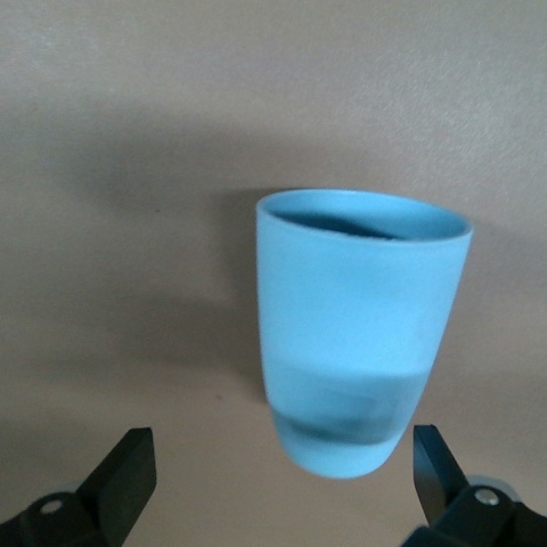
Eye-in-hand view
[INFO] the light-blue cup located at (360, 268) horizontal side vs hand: right
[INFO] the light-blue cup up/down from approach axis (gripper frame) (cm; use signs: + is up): 6
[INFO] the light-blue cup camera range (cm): 14
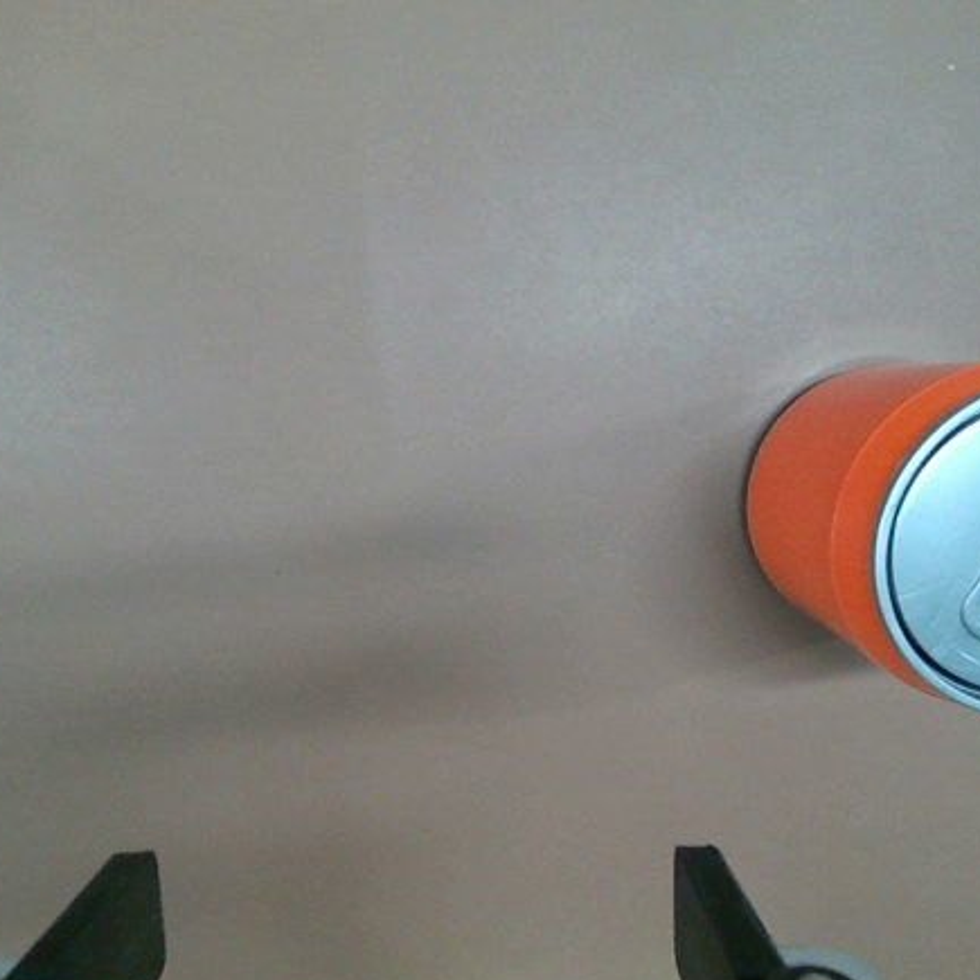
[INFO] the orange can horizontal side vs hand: right
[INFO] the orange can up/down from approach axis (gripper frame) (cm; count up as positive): 4
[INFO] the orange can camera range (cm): 41
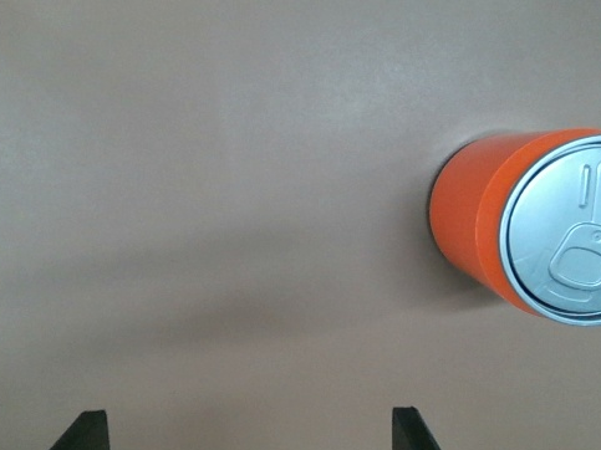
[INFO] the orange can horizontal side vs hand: right
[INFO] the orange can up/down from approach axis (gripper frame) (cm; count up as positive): 5
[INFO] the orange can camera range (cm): 41
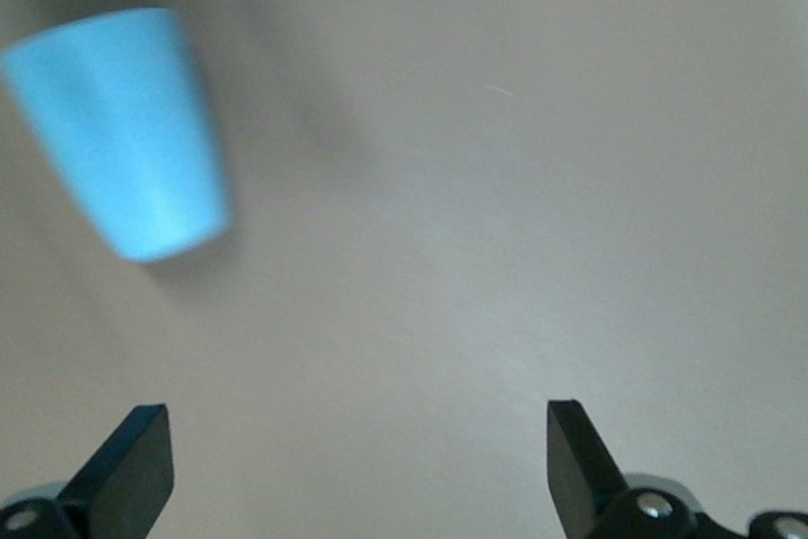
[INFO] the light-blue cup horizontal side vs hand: left
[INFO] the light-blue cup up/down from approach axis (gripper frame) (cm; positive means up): 9
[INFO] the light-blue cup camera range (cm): 28
